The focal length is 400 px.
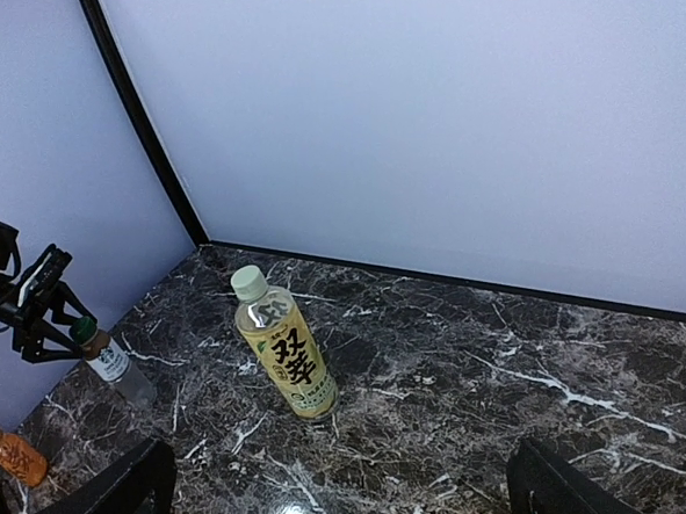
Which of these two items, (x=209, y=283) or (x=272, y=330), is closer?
(x=272, y=330)

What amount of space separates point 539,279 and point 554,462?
50.3 centimetres

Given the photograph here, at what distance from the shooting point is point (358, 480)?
0.374m

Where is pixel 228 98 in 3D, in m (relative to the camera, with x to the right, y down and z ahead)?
(-0.196, -0.272, 0.625)

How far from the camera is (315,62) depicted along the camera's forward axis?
19.61 inches

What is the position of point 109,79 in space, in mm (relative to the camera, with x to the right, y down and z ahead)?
(-512, -393, 713)

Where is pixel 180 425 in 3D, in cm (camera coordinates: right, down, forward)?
(-22.9, 23.6, 49.4)

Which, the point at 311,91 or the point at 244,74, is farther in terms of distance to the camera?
the point at 244,74

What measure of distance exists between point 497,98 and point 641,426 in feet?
1.300

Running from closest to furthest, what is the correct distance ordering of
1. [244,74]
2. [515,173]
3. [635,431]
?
[635,431] → [515,173] → [244,74]

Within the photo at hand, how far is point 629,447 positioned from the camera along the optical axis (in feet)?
0.989

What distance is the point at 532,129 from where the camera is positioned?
404 mm

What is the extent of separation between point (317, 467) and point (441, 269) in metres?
0.353

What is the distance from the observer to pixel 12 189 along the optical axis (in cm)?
57.5

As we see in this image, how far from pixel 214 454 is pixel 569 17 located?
2.102ft

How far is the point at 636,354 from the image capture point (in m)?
0.380

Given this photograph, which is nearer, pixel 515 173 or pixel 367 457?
pixel 367 457

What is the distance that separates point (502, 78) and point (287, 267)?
0.497 meters

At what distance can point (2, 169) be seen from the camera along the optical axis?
1.816 feet

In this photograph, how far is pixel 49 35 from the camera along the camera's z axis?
1.879 feet

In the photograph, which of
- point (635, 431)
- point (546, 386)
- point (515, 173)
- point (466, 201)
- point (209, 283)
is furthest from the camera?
point (209, 283)

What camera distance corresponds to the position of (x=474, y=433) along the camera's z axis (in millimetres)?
382

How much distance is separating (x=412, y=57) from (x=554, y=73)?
0.166m
